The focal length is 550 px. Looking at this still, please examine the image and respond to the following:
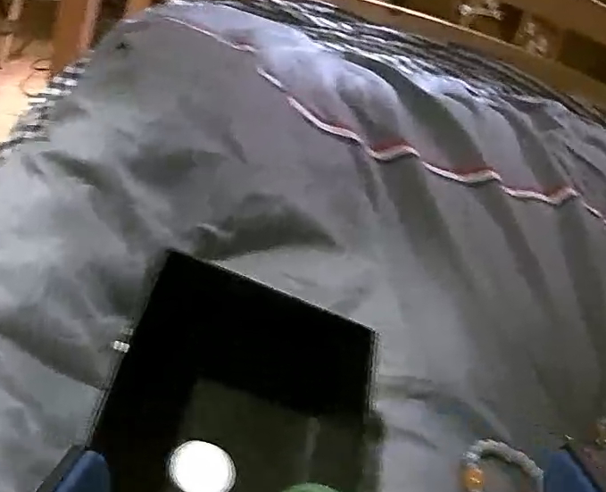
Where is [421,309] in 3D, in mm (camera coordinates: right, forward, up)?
(77, 350, -40)

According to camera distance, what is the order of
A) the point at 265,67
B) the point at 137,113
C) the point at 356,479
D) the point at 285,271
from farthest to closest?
1. the point at 265,67
2. the point at 285,271
3. the point at 137,113
4. the point at 356,479

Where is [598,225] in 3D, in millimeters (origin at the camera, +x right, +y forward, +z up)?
(281, 474, 25)

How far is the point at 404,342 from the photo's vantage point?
0.328 metres

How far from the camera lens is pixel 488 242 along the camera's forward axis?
1.351 feet

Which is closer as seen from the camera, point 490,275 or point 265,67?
point 490,275

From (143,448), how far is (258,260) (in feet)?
0.466

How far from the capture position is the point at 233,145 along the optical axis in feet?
1.112

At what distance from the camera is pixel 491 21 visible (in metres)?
1.575

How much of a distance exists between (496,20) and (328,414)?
1.623m

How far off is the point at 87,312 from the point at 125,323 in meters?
0.023

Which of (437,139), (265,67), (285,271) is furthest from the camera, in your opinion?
(437,139)

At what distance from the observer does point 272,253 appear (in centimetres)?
35.1

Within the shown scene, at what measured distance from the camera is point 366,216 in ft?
1.335

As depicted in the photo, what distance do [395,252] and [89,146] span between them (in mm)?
213

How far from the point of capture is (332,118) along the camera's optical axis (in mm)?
485

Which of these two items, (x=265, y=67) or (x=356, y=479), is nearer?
(x=356, y=479)

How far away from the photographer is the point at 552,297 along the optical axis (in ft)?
1.272

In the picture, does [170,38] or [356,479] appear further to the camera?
[170,38]

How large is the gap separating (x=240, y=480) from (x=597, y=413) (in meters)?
0.240

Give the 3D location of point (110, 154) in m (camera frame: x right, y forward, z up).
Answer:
(-0.102, 0.279, 0.050)

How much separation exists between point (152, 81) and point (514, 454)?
0.310 metres

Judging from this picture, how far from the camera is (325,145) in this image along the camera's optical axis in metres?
0.449
